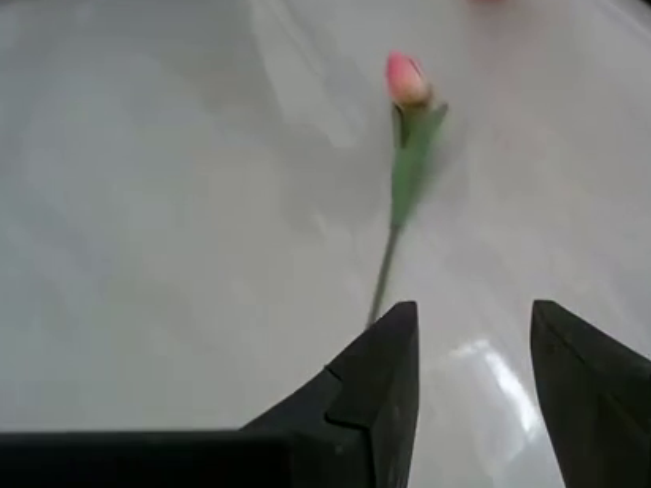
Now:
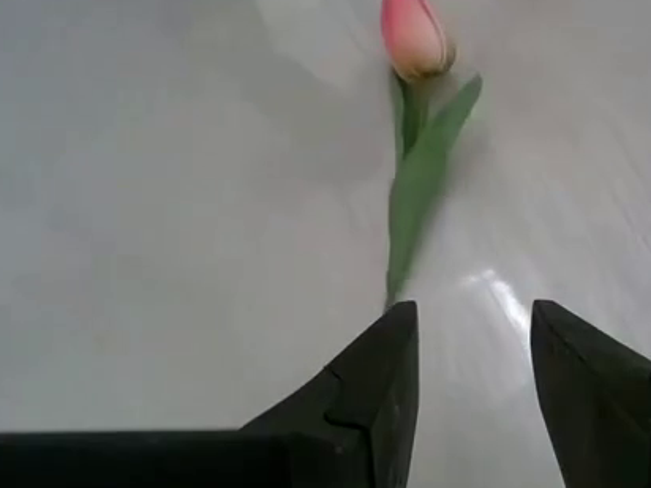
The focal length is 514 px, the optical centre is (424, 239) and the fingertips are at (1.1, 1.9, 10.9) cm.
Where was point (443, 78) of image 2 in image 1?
[426, 109]
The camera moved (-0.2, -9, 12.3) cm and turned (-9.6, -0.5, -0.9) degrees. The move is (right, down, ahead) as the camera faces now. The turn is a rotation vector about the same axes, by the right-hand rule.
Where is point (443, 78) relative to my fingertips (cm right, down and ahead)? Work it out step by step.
Same point in image 1: (426, 109)
Lens distortion: small
Corrected for the turn = (426, 109) rotated by (9.6, 0.5, 0.9) degrees = (434, 12)
Disparity in y = 12 − 78 = -66 px
Pixels from centre = 12 − 239 = -227 px
Depth = (focal length × move down − pixels from centre × move ahead) ÷ disparity = (514 × (-9) − (-227) × 12.3) ÷ (-66) = (-4626 − (-2792.1)) ÷ (-66) = -1833.9 ÷ (-66) = 27.8 cm
Right of the camera = (x − centre x) × depth ÷ focal length = (443 − 424) × 27.8 ÷ 514 = 1.0 cm
Down from the camera = (y − centre y) × depth ÷ focal length = (78 − 239) × 27.8 ÷ 514 = -8.7 cm
Offset = (right, down, depth) − fingertips = (1.0, -8.7, 27.8) − (1.1, 1.9, 10.9) = (-0.1, -10.6, 16.9) cm
If I closed now, would that point be between the fingertips? no
